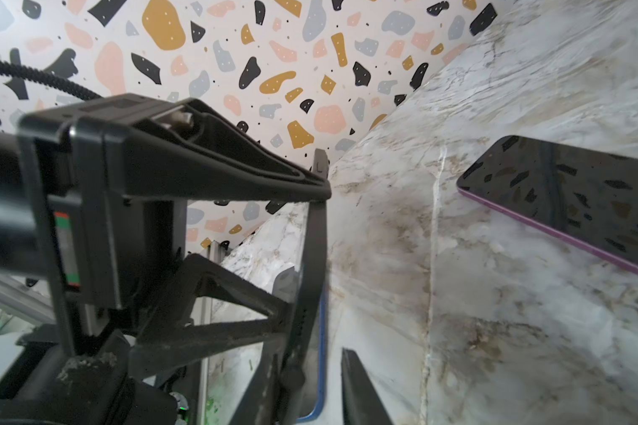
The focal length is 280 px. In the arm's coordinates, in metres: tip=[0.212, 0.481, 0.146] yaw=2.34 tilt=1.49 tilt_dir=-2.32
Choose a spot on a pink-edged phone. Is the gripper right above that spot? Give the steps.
Pink-edged phone: at (593, 207)
Going straight down, the gripper lands at: (311, 366)
Gap right in the picture ~ 0.148 m
Gap up in the picture ~ 0.104 m
Picture right, in the arm's axes = (cos(yaw), sin(yaw)) = (cos(2.34), sin(2.34)) = (-0.696, 0.718)
Picture up, in the arm's axes = (-sin(yaw), cos(yaw)) = (-0.718, -0.696)
Move = gap right * picture right + gap up * picture up = 0.148 * (-0.696, 0.718) + 0.104 * (-0.718, -0.696) = (-0.178, 0.034) m
New position = tip + move = (0.212, 0.481) + (-0.178, 0.034) = (0.034, 0.515) m
Distance to move = sqrt((-0.178)**2 + 0.034**2) = 0.181 m
Lined up (within 0.02 m)? 0.181 >= 0.02, so no
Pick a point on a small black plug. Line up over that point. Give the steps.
Small black plug: at (292, 380)
Going straight down, the gripper lands at: (311, 366)
Gap right in the picture ~ -0.003 m
Gap up in the picture ~ -0.006 m
Picture right, in the arm's axes = (cos(yaw), sin(yaw)) = (cos(2.34), sin(2.34)) = (-0.696, 0.718)
Picture up, in the arm's axes = (-sin(yaw), cos(yaw)) = (-0.718, -0.696)
Move = gap right * picture right + gap up * picture up = -0.003 * (-0.696, 0.718) + (-0.006) * (-0.718, -0.696) = (0.006, 0.002) m
New position = tip + move = (0.212, 0.481) + (0.006, 0.002) = (0.218, 0.483) m
Distance to move = sqrt(0.006**2 + 0.002**2) = 0.006 m
Already lined up (within 0.02 m)? 0.006 < 0.02, so yes
